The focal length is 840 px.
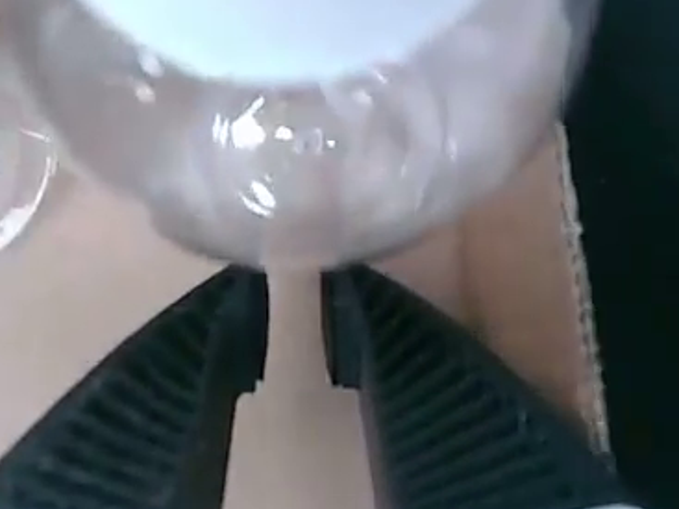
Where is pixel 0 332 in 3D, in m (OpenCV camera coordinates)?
(-0.059, 0.013, 0.149)

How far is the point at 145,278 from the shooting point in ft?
0.488

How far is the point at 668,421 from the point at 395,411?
69mm

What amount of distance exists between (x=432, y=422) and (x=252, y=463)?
0.057 metres

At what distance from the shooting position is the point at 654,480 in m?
0.150

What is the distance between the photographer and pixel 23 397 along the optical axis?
14.9 cm

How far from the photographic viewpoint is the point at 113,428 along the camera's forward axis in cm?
9.8

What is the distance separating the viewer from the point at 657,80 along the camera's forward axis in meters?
0.141

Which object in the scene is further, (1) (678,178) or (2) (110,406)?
(1) (678,178)

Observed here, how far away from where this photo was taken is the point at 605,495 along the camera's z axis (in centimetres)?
8.9

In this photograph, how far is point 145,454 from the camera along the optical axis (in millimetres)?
95

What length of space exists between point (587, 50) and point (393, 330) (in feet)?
0.211

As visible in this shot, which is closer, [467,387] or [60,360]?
[467,387]

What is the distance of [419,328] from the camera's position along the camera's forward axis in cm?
11.5

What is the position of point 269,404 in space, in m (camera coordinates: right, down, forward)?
(-0.012, 0.026, 0.149)

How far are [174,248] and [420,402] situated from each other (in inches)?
2.48
